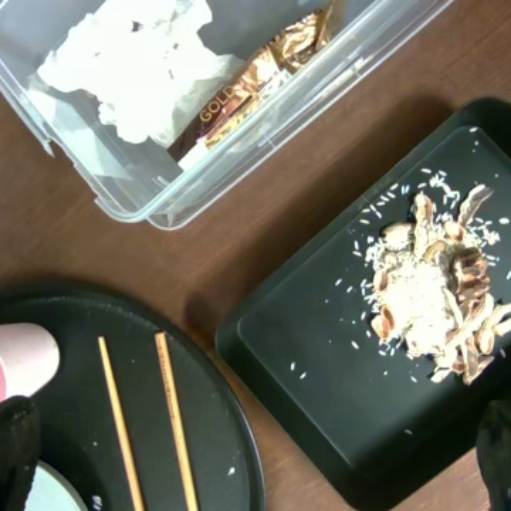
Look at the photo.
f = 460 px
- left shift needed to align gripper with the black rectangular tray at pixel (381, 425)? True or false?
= false
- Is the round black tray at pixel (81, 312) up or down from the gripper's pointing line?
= down
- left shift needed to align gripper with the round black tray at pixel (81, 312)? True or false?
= true
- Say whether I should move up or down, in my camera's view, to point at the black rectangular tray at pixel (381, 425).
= down
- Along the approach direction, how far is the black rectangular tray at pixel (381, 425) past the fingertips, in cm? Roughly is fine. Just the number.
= 21
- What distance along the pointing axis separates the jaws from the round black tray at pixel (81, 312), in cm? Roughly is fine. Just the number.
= 27
